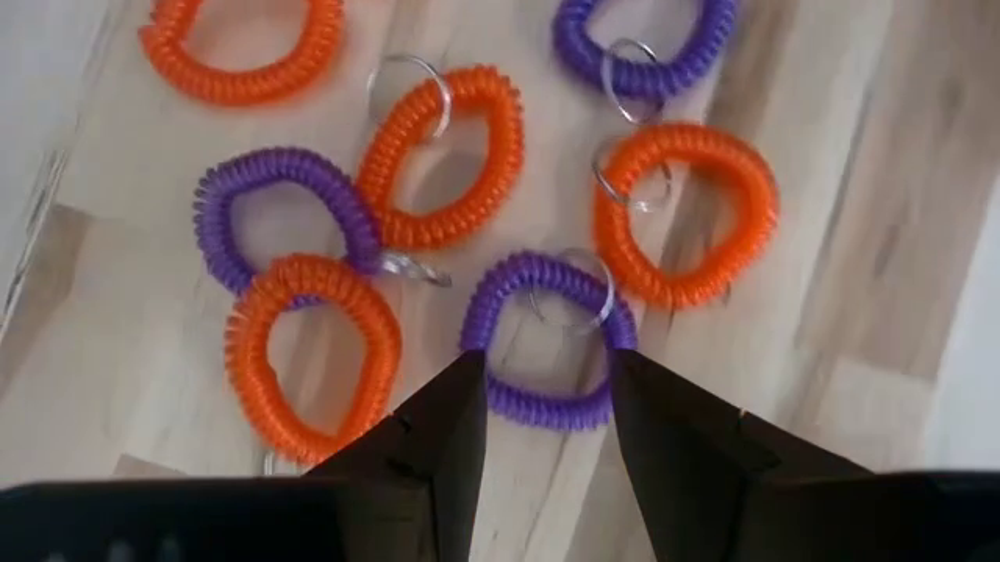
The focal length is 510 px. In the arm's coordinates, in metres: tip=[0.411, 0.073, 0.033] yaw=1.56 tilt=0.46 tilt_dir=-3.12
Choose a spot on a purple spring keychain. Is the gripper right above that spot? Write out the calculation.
Purple spring keychain: pixel (528, 270)
Spot straight below the gripper: (547, 358)
Error right in the image ~ -0.006 m
Error up in the image ~ 0.025 m
Image right, in the arm's axes = (cos(yaw), sin(yaw)) = (cos(1.56), sin(1.56)) = (0.011, 1.000)
Image up, in the arm's axes = (-sin(yaw), cos(yaw)) = (-1.000, 0.011)
Move = error right * image right + error up * image up = -0.006 * (0.011, 1.000) + 0.025 * (-1.000, 0.011) = (-0.025, -0.006) m
Goal = tip + move = (0.411, 0.073) + (-0.025, -0.006) = (0.386, 0.067) m
Length of the move = sqrt((-0.025)**2 + (-0.006)**2) = 0.026 m
Lined up (within 0.02 m)? 0.026 >= 0.02, so no
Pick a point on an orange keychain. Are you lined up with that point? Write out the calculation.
Orange keychain: pixel (689, 142)
Spot straight below the gripper: (547, 358)
Error right in the image ~ 0.039 m
Error up in the image ~ 0.061 m
Image right, in the arm's axes = (cos(yaw), sin(yaw)) = (cos(1.56), sin(1.56)) = (0.011, 1.000)
Image up, in the arm's axes = (-sin(yaw), cos(yaw)) = (-1.000, 0.011)
Move = error right * image right + error up * image up = 0.039 * (0.011, 1.000) + 0.061 * (-1.000, 0.011) = (-0.061, 0.040) m
Goal = tip + move = (0.411, 0.073) + (-0.061, 0.040) = (0.350, 0.113) m
Length of the move = sqrt((-0.061)**2 + 0.040**2) = 0.073 m
Lined up (within 0.02 m)? 0.073 >= 0.02, so no
